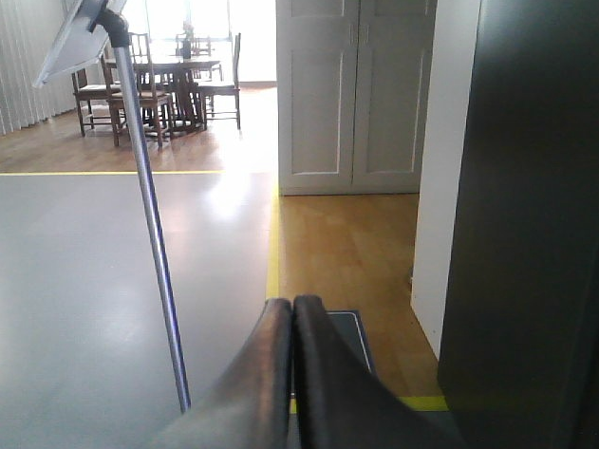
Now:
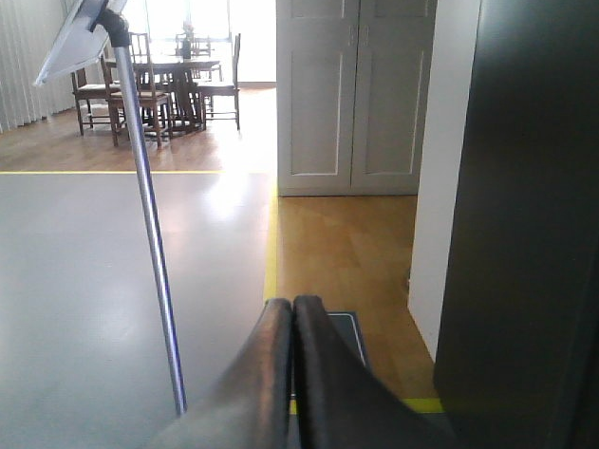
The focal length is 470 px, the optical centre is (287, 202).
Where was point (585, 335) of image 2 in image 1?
[588, 333]
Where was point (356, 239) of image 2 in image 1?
[358, 238]
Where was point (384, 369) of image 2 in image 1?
[387, 368]
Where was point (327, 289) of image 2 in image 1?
[330, 289]
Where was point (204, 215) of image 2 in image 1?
[206, 215]
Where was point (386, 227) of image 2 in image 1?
[388, 225]
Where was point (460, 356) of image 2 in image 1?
[463, 354]
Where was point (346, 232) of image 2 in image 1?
[348, 231]
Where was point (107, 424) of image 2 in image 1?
[111, 425]
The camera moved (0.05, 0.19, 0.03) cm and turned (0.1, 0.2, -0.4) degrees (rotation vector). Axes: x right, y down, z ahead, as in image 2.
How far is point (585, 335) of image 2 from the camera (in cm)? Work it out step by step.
In image 1: (588, 333)
Lens distortion: small
Without the rotation = (588, 333) rotated by (-0.1, -0.2, 0.4) degrees = (585, 336)
Parallax in y = 336 - 335 = 1 px, too small to triangulate
Depth ~ 69.9 cm
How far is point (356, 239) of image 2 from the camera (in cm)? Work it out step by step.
In image 1: (358, 238)
Lens distortion: small
Without the rotation = (358, 238) rotated by (-0.1, -0.2, 0.4) degrees = (356, 239)
Parallax in x = 356 - 356 = 0 px, too small to triangulate
Depth ~ 221.4 cm
